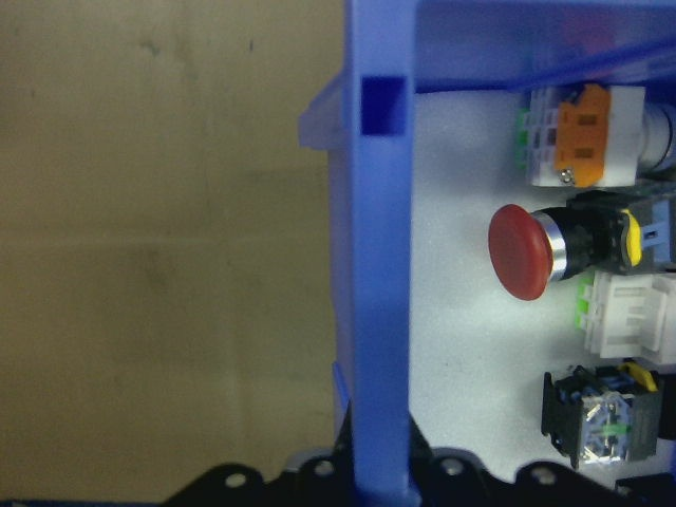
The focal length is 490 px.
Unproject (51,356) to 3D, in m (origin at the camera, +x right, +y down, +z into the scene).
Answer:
(-0.210, 0.075, 0.352)

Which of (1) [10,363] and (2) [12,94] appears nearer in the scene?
(2) [12,94]

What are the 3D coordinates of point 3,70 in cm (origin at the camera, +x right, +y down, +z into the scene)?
(-20.9, -11.3, 29.9)

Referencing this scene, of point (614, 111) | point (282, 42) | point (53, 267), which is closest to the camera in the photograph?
point (614, 111)

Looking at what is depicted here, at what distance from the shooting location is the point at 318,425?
0.36m

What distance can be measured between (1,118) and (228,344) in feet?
0.68

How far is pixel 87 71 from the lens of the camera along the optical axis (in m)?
0.30

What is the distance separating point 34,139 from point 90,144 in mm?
37

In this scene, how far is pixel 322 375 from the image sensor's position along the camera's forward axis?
0.35 meters

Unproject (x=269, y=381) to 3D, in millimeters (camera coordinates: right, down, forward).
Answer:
(-53, 94, 356)

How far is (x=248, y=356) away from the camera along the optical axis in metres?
0.35

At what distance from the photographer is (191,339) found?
347 millimetres

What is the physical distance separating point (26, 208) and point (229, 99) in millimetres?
158

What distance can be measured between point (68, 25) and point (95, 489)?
1.101 feet

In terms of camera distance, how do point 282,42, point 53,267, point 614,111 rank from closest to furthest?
point 614,111, point 282,42, point 53,267

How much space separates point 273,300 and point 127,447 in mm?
166

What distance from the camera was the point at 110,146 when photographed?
310mm

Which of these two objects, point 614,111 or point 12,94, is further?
point 12,94

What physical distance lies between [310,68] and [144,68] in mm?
101

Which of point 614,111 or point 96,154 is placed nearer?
point 614,111

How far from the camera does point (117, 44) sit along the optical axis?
0.29 m

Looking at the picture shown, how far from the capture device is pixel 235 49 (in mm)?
289

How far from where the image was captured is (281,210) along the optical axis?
12.52 inches
